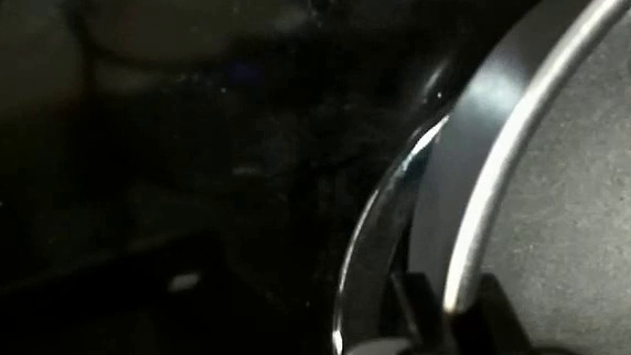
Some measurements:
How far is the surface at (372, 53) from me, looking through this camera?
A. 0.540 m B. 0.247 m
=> B
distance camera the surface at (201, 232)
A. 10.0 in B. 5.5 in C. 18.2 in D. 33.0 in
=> A
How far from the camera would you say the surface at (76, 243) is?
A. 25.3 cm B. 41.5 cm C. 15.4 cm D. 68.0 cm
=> A
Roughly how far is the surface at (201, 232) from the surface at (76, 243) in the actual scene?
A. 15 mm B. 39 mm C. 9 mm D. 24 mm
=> B
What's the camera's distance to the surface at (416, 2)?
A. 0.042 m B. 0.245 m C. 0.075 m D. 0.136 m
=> B
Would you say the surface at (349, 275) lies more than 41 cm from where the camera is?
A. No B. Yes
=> A
